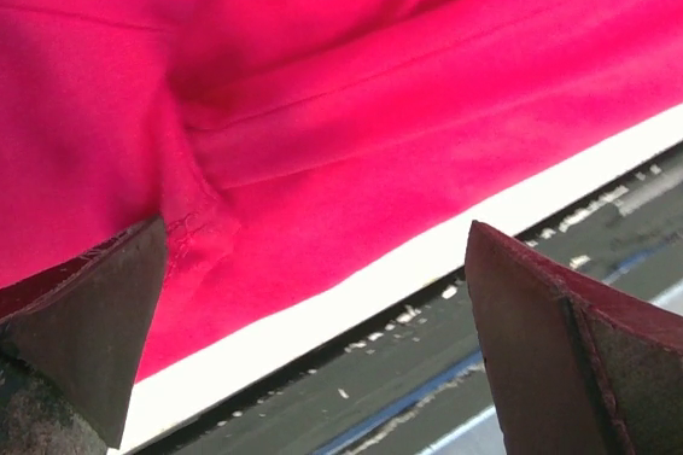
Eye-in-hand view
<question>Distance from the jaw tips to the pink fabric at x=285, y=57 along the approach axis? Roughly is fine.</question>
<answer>4 cm</answer>
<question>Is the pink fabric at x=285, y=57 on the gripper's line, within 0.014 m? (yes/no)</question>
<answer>no</answer>
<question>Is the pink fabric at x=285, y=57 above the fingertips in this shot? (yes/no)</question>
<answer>yes</answer>
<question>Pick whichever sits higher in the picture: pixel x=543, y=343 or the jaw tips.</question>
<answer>the jaw tips</answer>
